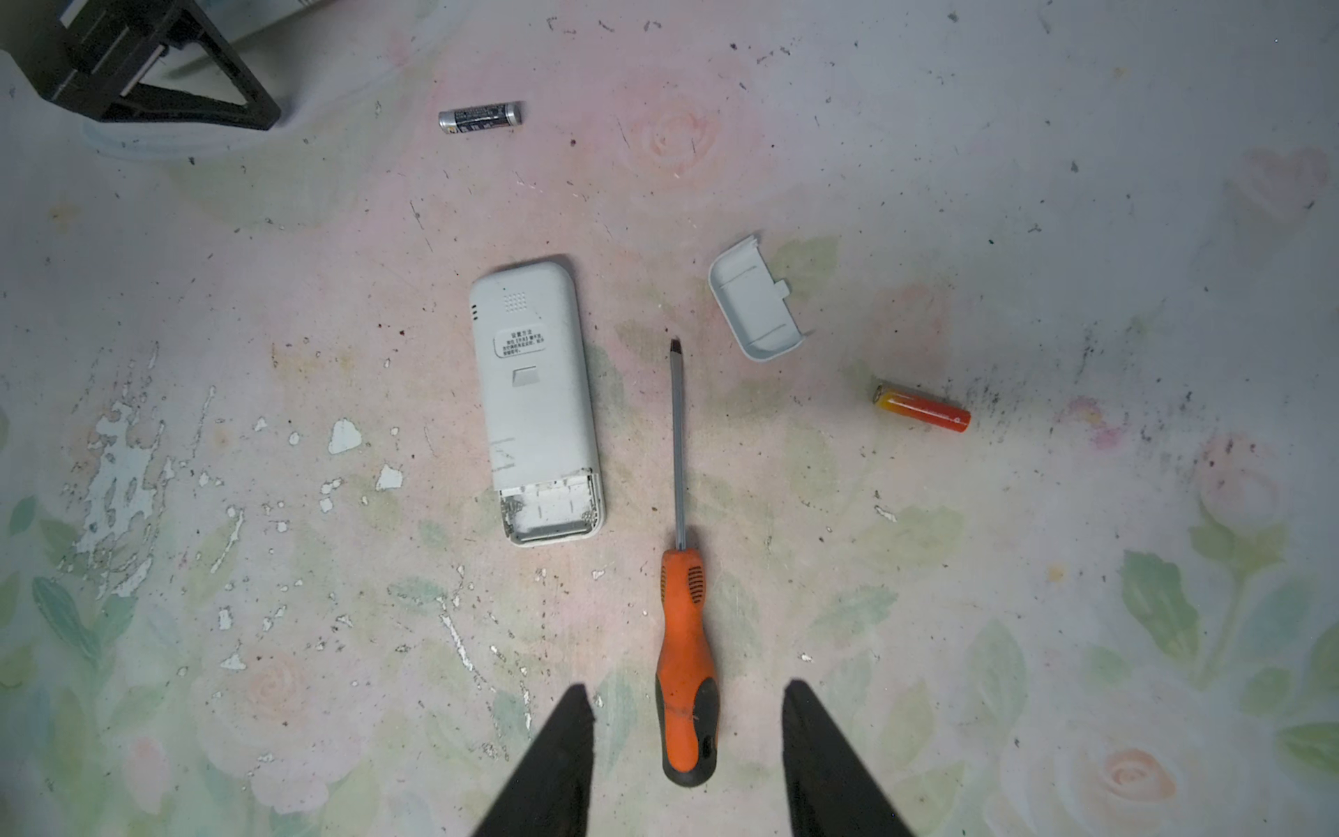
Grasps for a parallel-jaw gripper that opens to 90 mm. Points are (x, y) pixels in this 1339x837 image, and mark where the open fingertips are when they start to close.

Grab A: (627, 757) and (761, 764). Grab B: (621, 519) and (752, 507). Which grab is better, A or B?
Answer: A

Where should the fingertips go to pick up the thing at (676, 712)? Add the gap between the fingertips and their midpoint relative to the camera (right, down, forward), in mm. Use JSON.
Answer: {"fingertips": [[630, 684], [745, 670]], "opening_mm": 59, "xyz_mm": [3, 114, 240]}

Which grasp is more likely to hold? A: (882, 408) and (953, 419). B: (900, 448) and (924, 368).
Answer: B

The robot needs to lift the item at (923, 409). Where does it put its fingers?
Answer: [[907, 443], [928, 377]]

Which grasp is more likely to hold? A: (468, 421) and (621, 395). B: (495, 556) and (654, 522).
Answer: A

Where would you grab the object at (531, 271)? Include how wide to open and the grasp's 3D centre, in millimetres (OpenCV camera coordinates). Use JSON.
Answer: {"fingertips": [[476, 418], [612, 393]], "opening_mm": 76, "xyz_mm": [-73, -16, 251]}

